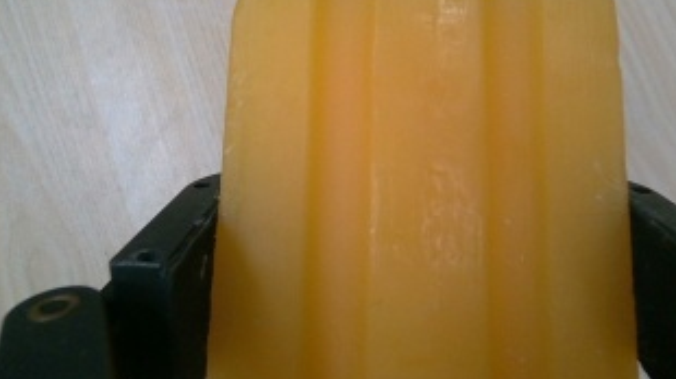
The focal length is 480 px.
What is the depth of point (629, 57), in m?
0.189
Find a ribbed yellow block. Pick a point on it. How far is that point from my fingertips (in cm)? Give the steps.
Where the fingertips would meet: pixel (403, 190), depth ≈ 11.2 cm
Ribbed yellow block: pixel (421, 292), depth ≈ 7.3 cm
Ahead = object depth − fingertip depth = 7.3 − 11.2 = -3.9 cm
Right of the fingertips ≈ 0.0 cm
Down from the fingertips ≈ 1.4 cm
Total distance = √(ahead² + right² + down²) = √((-3.9)² + 0.0² + 1.4²) = 4.1 cm
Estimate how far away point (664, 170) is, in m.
0.182
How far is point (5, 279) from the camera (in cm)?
16.7
